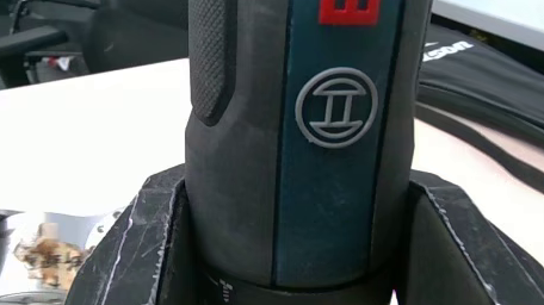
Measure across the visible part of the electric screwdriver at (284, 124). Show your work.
Physical size: about 3.3 cm
Edges: (189, 123), (412, 126)
Size in the image = sqrt((412 - 189)^2 + (126 - 123)^2) = 223 px
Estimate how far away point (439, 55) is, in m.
0.65
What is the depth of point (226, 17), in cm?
6.3
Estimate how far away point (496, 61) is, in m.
0.63
